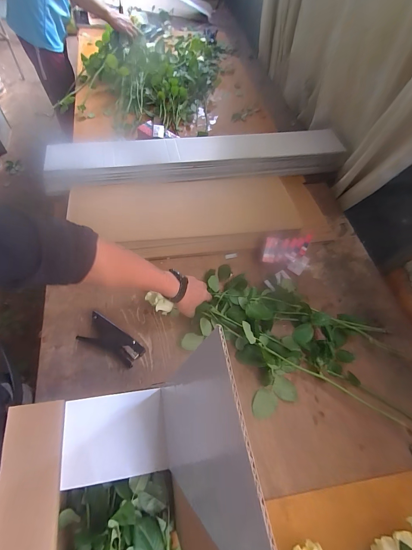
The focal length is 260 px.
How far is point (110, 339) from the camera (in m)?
0.59
